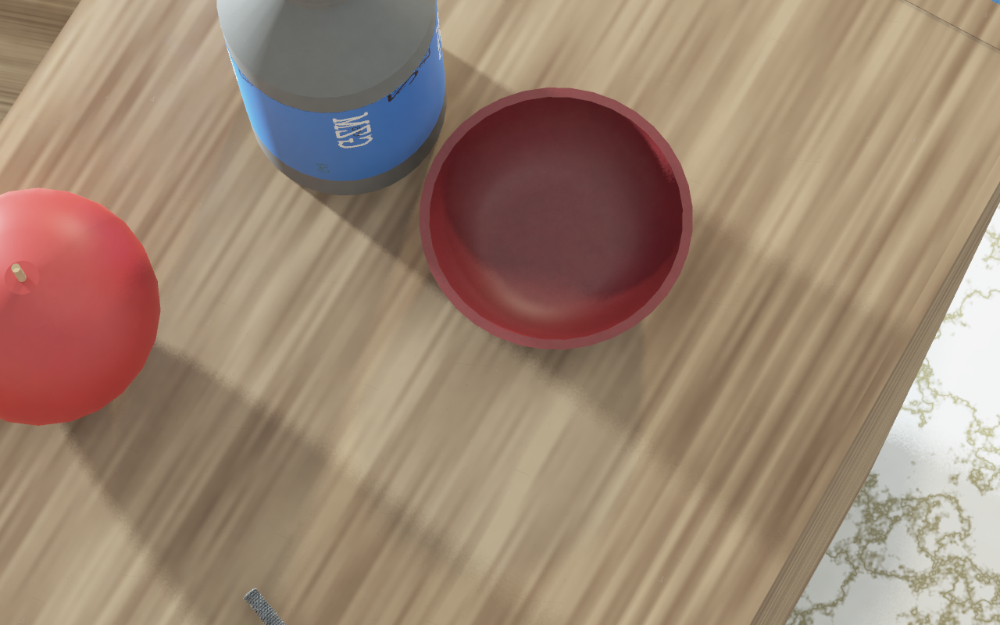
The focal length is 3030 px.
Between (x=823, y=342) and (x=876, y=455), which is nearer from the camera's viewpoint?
(x=823, y=342)

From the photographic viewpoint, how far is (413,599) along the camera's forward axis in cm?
89.5

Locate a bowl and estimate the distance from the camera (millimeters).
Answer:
(555, 218), 920 millimeters

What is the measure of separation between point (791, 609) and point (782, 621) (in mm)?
77

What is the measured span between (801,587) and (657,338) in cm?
52.5

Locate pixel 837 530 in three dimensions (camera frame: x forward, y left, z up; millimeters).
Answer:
(1497, -166, -107)

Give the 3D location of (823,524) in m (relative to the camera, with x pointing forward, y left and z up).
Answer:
(1.134, -0.121, -0.079)

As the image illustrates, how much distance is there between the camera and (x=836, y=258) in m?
0.92

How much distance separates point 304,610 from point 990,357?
0.73 m

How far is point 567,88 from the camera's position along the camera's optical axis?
2.984ft

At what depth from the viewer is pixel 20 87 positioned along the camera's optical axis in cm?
148.5

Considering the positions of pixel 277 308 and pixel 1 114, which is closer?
pixel 277 308

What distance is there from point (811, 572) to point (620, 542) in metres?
0.55

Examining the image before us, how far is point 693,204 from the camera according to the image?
36.39 inches

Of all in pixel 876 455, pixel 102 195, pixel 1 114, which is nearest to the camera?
pixel 102 195

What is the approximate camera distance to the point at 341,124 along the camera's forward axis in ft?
2.83

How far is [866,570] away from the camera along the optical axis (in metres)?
1.53

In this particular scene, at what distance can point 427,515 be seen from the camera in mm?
901
